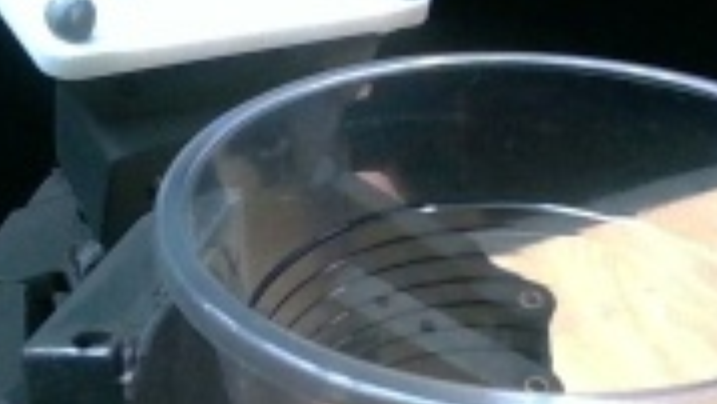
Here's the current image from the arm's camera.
Q: Need depth of the spot at (574,18) from the camera. Measure in centimetres.
A: 99.9 cm
Q: Is it the case that the spot at (42,106) lies farther from the camera than the spot at (206,74)?
A: yes
Q: how far is the spot at (170,58) from the spot at (118,90) in real life
Measure in centimetres.
A: 1.2 cm
